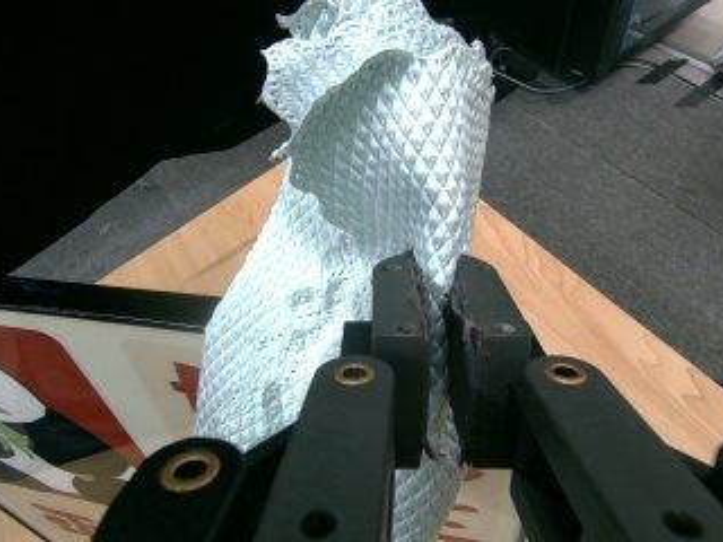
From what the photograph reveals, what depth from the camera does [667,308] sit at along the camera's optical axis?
1.053 m

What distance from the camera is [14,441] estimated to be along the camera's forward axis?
229 mm

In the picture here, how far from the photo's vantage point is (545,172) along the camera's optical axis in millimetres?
1305

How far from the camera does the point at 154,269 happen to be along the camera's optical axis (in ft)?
1.746

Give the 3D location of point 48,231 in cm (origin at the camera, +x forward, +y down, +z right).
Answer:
(125.3, -9.8, -77.2)

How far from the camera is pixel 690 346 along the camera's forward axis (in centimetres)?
100.4

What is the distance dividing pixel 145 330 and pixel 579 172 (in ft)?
4.410

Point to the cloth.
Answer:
(364, 193)

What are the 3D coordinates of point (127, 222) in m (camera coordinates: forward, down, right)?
(1.338, -0.129, -0.619)

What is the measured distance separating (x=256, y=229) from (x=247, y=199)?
0.150 ft

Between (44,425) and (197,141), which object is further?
(197,141)

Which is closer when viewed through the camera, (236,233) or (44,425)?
(44,425)

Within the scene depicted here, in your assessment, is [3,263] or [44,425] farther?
[3,263]

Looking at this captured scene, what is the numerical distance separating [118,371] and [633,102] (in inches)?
62.28

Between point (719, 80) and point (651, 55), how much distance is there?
0.209m

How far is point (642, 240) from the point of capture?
1.147 m

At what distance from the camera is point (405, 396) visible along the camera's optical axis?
0.077 meters

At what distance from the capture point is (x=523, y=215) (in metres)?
1.251
